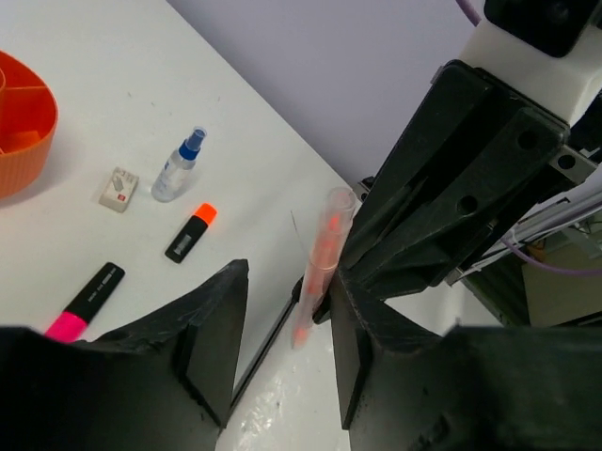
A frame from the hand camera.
Question: I need to know which is nearer the camera, the pink-ended highlighter at pixel (85, 300) or the orange-ended highlighter at pixel (191, 233). Use a full sentence.
Answer: Out of the pink-ended highlighter at pixel (85, 300) and the orange-ended highlighter at pixel (191, 233), closest to the camera is the pink-ended highlighter.

Question: What distance separates pixel (185, 348) from the camera? A rough figure will do. Use a full sentence.
Answer: From the lens, pixel (185, 348) is about 7 cm away.

Question: Tell me the distance from the camera to the white eraser at pixel (119, 187). A rough figure will do. Use a full sentence.
Answer: The depth of the white eraser at pixel (119, 187) is 46 cm.

Question: Is it pixel (31, 226) or the blue-capped bottle at pixel (179, 167) that's farther from the camera? Use a full sentence.
Answer: From the camera's viewpoint, the farther of pixel (31, 226) and the blue-capped bottle at pixel (179, 167) is the blue-capped bottle at pixel (179, 167).

Question: please estimate depth for pixel (31, 186)
A rough figure will do. Use a full sentence.
Answer: The range from the camera to pixel (31, 186) is 41 cm.

Question: Estimate how far from the lens pixel (179, 241) is. A rough figure will do. Use a full sentence.
Answer: The camera depth at pixel (179, 241) is 48 cm.

